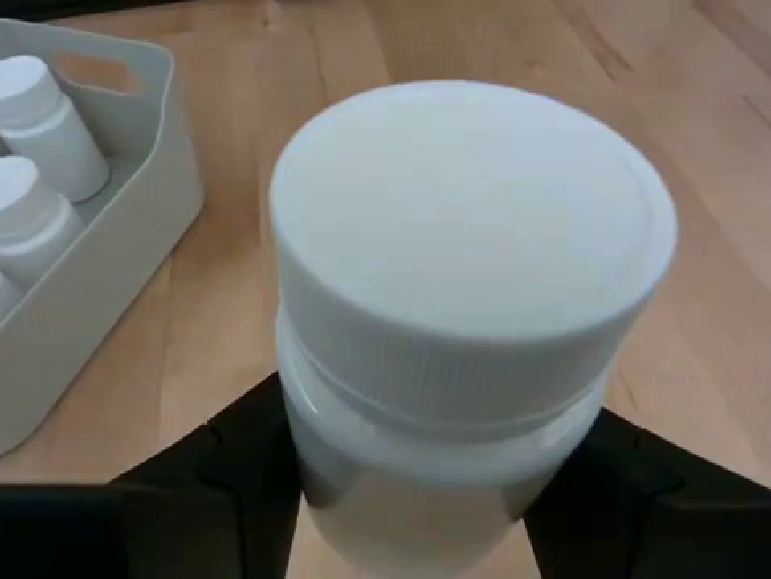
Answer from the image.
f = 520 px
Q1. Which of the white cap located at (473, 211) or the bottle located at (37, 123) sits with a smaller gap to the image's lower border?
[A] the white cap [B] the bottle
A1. A

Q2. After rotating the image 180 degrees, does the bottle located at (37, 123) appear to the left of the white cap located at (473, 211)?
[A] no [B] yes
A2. A

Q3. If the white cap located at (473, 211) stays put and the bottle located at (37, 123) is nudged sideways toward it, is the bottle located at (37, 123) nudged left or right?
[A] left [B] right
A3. B

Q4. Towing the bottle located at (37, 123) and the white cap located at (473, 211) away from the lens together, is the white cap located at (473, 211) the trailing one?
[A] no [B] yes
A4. B

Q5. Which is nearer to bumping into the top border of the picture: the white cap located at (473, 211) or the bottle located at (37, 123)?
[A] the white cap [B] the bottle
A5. B

